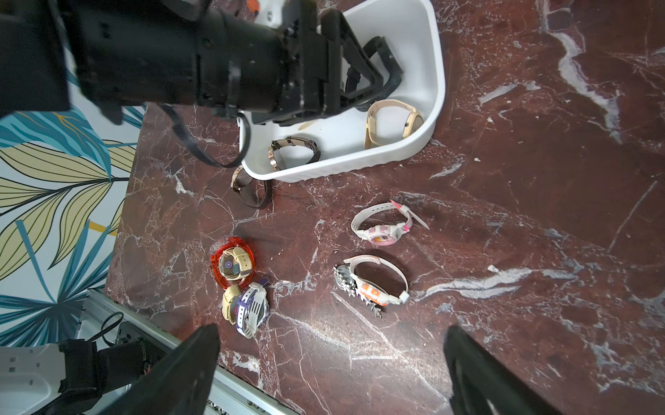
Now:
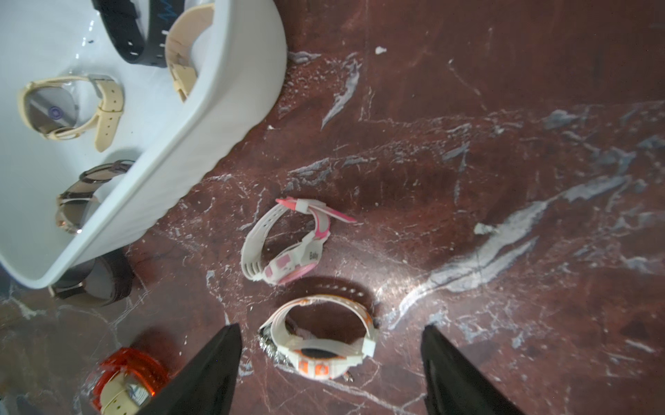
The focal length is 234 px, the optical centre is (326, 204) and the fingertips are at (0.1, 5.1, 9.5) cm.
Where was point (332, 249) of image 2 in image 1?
[403, 241]
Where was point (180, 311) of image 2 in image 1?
[288, 234]
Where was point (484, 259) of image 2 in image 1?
[486, 285]
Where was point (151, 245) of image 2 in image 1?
[292, 189]
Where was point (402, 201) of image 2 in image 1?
[455, 234]
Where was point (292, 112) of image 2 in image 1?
[416, 164]
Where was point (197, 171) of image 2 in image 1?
[353, 167]
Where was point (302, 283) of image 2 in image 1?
[375, 251]
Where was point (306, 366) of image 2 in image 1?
[367, 286]
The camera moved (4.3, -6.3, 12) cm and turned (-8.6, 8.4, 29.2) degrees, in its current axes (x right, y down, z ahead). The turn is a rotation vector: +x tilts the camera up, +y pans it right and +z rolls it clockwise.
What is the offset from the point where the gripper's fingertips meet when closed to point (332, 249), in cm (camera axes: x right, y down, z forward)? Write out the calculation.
In image 1: (403, 241)
Lens distortion: small
Corrected for the turn = (403, 241) rotated by (8.6, -8.4, -29.2) degrees = (367, 174)
Shift in y = 174 - 249 = -75 px
Pixels from centre = 174 - 204 = -30 px
Depth = (focal length × move down - pixels from centre × move ahead) / shift = (234 × (-6.3) - (-30) × 12) / (-75) = (-1474.2 - (-360)) / (-75) = -1114.2 / (-75) = 14.9 cm
Right of the camera = (x - centre x) × depth / focal length = (332 - 326) × 14.9 / 234 = 0.4 cm
Down from the camera = (y - centre y) × depth / focal length = (249 - 204) × 14.9 / 234 = 2.9 cm
Offset = (right, down, depth) - fingertips = (0.4, 2.9, 14.9) - (0.1, 5.1, 9.5) = (0.3, -2.2, 5.4) cm
If I closed now, would that point be between the fingertips? no
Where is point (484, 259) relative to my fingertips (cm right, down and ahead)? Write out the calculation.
In image 1: (486, 285)
Lens distortion: small
Corrected for the turn = (486, 285) rotated by (8.6, -8.4, -29.2) degrees = (448, 173)
Shift in y = 173 - 259 = -86 px
Pixels from centre = 173 - 204 = -31 px
Depth = (focal length × move down - pixels from centre × move ahead) / shift = (234 × (-6.3) - (-31) × 12) / (-86) = (-1474.2 - (-372)) / (-86) = -1102.2 / (-86) = 12.8 cm
Right of the camera ≈ 8.6 cm
Down from the camera ≈ 2.8 cm
Offset = (right, down, depth) - fingertips = (8.6, 2.8, 12.8) - (0.1, 5.1, 9.5) = (8.5, -2.3, 3.3) cm
If I closed now, would that point be between the fingertips? no
